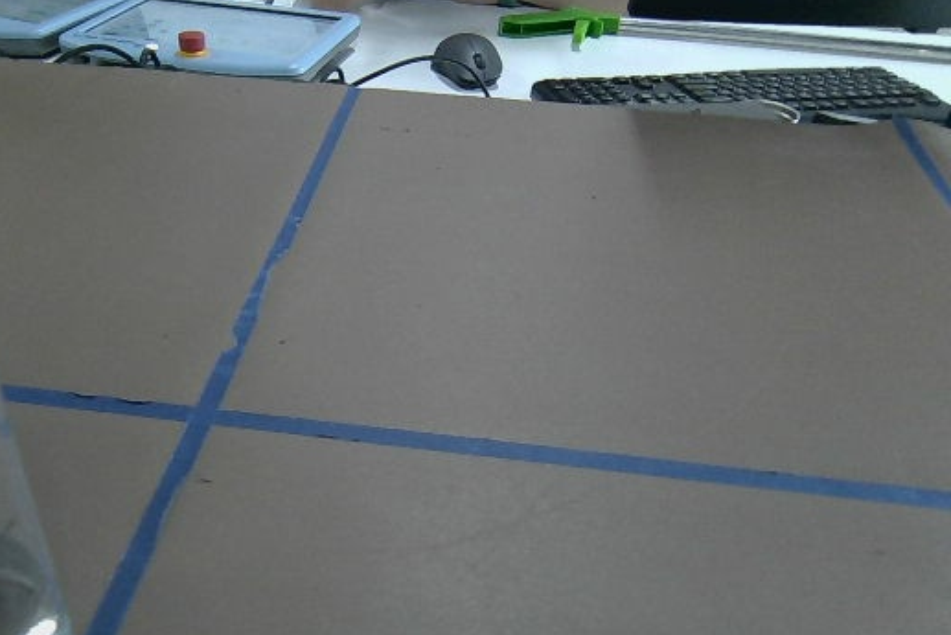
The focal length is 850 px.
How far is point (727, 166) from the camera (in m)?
0.569
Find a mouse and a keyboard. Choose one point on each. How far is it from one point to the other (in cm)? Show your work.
Mouse: pixel (469, 48), depth ≈ 97.5 cm
Keyboard: pixel (843, 94), depth ≈ 91.5 cm
Gap in the image plane ≈ 40.3 cm
Depth gap = 97.5 − 91.5 = 6.0 cm
Distance = √(gap in the image plane² + depth gap²) = √(40.3² + 6.0²) = 40.7 cm
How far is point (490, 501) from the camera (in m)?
0.323
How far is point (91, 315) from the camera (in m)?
0.408
